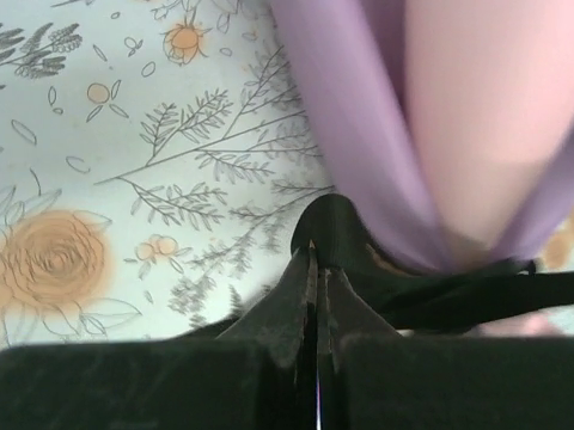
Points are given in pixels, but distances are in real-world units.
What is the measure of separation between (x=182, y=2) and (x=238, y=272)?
0.138 meters

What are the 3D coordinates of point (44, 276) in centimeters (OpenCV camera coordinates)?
(-10.6, 2.7, 21.2)

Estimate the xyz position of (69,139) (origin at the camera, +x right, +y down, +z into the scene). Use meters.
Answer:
(-0.097, -0.034, 0.213)

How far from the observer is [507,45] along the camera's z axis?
0.159m

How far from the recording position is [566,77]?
163 mm

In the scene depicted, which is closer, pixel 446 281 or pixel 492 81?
pixel 492 81

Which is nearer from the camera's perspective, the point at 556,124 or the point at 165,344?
the point at 165,344

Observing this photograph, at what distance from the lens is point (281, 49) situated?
250mm

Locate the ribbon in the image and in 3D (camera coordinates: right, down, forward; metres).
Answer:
(510, 289), at (0.116, 0.039, 0.237)

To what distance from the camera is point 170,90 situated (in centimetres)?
22.9

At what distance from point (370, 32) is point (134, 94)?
0.113m

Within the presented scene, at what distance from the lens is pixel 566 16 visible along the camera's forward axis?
14.7cm

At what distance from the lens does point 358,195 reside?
22.8cm

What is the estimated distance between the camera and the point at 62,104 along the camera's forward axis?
212 mm

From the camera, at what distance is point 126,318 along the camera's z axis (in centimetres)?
22.6

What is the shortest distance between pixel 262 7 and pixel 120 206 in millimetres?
126

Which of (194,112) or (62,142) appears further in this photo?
(194,112)

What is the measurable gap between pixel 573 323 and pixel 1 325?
378mm
